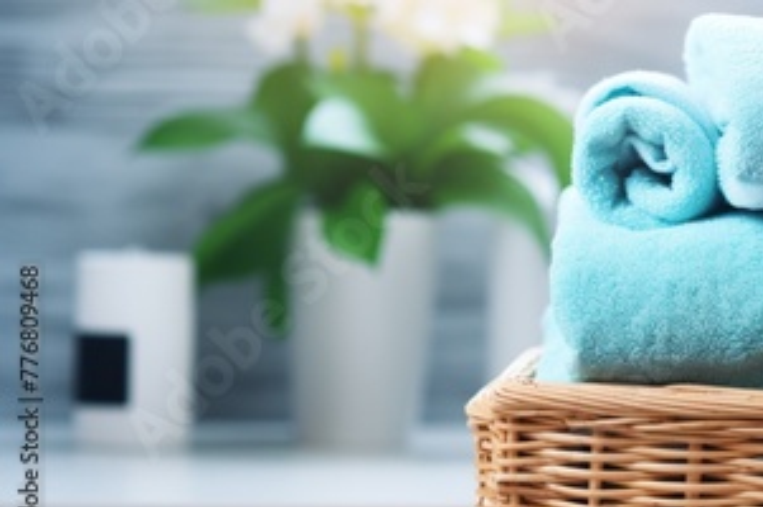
<question>I'd like to know the width of the white ceramic flower pot at pixel (361, 335).</question>
<answer>roughly 0.11 m</answer>
<question>Give the true size of the white ceramic flower pot at pixel (361, 335) along its longest axis.</question>
<answer>Around 0.20 m, longest side.</answer>
<question>How wide is the green plant leaf at pixel (206, 130), for grasping purposes?</question>
<answer>Just about 0.03 m.</answer>
<question>Please tell me the depth of the green plant leaf at pixel (206, 130) as seen from the camera.</question>
<answer>The green plant leaf at pixel (206, 130) sits about 2.38 m away.</answer>
